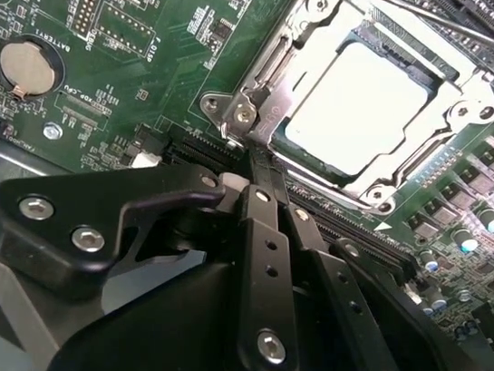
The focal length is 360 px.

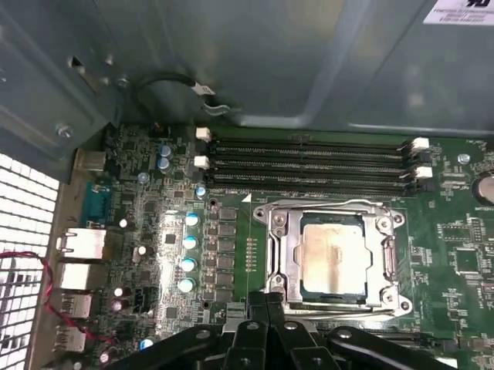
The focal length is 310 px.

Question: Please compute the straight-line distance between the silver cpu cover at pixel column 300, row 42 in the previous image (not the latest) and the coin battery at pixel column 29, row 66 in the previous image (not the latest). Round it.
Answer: 10 cm.

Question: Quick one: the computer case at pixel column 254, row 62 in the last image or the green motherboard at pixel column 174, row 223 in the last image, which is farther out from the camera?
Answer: The green motherboard.

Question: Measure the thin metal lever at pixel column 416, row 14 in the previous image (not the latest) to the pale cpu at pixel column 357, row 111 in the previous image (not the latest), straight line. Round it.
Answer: 4 cm.

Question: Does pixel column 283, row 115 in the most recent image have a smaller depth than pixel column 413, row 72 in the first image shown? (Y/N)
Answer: N.

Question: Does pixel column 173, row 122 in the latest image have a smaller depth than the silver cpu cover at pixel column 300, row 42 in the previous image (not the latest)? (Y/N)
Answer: N.

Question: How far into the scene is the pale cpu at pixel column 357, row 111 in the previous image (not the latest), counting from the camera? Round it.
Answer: 14 cm.

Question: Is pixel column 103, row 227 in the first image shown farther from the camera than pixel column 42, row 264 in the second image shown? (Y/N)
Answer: N.

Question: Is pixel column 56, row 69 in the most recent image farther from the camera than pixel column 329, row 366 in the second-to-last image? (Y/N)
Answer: Y.

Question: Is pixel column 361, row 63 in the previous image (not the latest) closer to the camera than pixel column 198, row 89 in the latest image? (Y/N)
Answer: Y.

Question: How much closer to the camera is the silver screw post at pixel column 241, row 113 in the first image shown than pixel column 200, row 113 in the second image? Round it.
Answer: 7 cm.

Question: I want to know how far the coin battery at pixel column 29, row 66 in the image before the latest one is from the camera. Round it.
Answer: 13 cm.

